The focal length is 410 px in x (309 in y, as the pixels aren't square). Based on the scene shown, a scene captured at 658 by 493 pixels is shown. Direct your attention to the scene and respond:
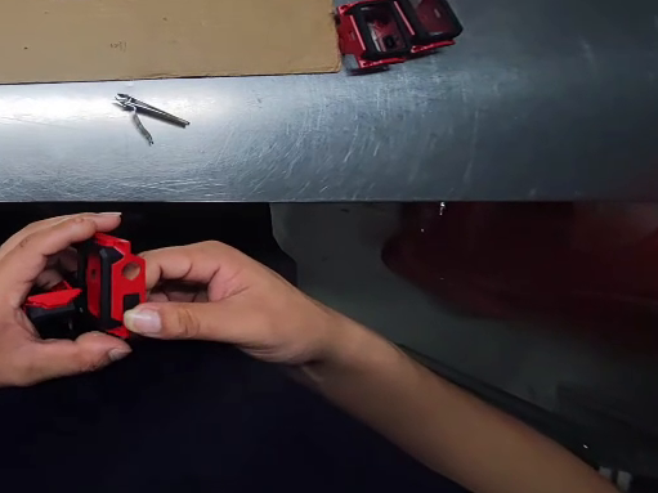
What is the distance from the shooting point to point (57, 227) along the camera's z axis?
0.616 ft

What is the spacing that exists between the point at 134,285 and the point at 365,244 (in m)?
1.208

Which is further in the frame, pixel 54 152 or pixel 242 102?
pixel 242 102

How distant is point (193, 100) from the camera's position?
305mm

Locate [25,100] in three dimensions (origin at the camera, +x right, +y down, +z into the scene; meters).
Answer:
(-0.181, -0.132, 0.243)

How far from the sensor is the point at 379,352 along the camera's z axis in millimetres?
304

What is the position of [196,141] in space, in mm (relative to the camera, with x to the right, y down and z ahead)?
(-69, -93, 313)

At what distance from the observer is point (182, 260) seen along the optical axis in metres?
0.239

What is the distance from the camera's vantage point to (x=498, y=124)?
16.39 inches

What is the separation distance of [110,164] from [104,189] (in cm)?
2.6

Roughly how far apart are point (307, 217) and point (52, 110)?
1.097 meters

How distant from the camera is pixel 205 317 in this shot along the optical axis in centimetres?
22.5

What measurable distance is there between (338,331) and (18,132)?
0.808 ft

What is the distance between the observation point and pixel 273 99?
33.4 centimetres

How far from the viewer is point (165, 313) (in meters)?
0.218

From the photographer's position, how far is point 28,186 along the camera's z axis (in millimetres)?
258

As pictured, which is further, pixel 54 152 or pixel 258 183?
pixel 258 183

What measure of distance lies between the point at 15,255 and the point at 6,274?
0.013 meters

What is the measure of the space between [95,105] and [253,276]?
0.603 feet

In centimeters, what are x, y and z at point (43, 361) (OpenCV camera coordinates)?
(-11.8, 8.5, 19.5)
